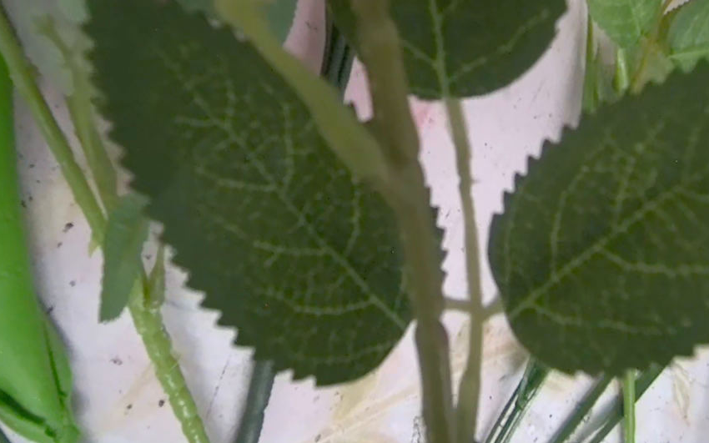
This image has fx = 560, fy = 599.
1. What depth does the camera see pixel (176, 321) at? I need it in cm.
About 17.6 cm.
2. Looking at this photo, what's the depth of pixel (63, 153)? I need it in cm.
About 13.9 cm.
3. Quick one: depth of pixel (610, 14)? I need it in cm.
About 17.3 cm.
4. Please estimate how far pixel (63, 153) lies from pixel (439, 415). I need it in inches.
About 4.1 in.
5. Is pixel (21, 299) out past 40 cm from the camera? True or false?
False.
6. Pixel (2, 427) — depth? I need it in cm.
About 16.8 cm.
